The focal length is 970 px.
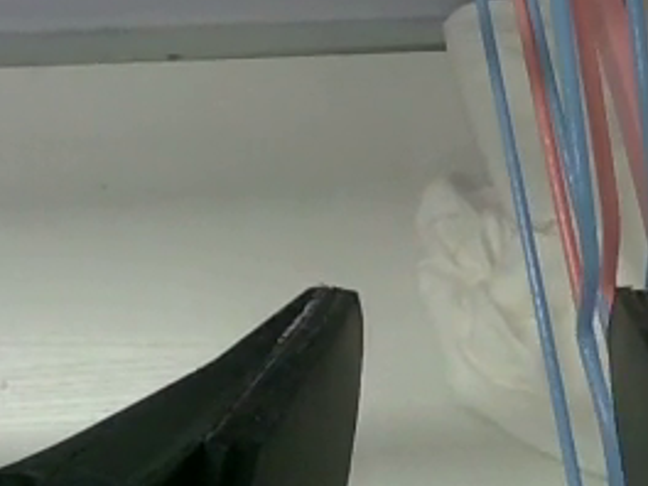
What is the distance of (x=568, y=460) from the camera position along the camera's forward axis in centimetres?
51.9

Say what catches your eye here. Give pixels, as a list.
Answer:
- thin light-blue hanger (573,148)

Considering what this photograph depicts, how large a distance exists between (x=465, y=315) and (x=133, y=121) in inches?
10.26

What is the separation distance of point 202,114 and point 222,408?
57.1cm

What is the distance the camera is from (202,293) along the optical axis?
1.993 ft

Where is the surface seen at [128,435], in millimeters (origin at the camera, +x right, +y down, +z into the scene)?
(-17, 17, 91)

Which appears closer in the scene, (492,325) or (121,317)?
(492,325)

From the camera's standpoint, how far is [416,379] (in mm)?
570

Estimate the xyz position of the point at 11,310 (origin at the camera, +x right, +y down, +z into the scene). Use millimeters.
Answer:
(-184, 39, 621)

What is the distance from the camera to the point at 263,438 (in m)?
0.092

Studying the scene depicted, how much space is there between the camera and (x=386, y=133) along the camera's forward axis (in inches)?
24.79

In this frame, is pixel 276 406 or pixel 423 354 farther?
pixel 423 354

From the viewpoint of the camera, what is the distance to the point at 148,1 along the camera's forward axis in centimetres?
66.4

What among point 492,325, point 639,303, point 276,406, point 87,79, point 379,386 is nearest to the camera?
point 276,406

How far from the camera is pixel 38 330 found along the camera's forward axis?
61.4 cm

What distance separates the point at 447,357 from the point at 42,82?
33.4 cm

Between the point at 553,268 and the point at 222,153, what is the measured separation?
9.18 inches

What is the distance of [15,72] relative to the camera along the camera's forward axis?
0.685 m
